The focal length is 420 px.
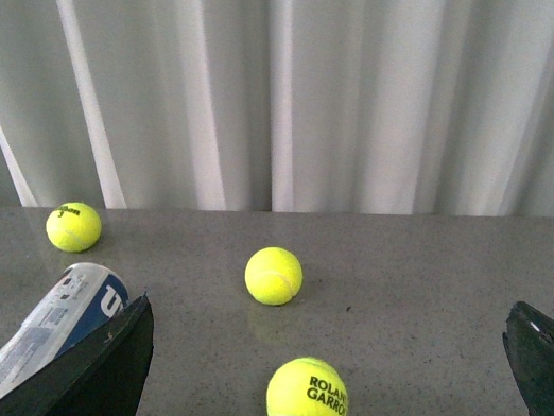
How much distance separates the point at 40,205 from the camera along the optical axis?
2.329 feet

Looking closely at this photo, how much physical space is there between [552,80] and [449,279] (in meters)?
0.33

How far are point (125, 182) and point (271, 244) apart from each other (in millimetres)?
259

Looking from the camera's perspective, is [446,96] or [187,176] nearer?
[446,96]

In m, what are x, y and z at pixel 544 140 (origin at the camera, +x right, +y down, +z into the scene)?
(0.425, -0.107, 0.657)

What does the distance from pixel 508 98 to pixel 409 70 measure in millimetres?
153

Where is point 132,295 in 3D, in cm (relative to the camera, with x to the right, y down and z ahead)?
(-17.8, 10.8, 52.2)

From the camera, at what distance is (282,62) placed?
22.66 inches

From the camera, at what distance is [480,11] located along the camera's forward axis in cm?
56.0

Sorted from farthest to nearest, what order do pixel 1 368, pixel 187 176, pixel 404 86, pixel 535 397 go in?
pixel 187 176
pixel 404 86
pixel 1 368
pixel 535 397

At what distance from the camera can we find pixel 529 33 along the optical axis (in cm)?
54.8

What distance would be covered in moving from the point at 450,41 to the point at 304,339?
1.449 feet

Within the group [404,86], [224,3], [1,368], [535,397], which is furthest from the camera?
[404,86]

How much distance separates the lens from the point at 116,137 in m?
0.64

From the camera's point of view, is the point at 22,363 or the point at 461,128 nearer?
the point at 22,363

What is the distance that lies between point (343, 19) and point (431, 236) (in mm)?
339

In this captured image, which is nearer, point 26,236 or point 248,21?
point 248,21

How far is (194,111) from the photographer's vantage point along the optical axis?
62.3 cm

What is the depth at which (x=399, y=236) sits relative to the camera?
0.64 metres

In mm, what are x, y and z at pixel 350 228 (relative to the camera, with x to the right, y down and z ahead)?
(116, 33, 661)

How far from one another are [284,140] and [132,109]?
0.23 m

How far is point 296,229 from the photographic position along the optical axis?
0.66m

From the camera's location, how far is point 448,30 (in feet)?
1.85
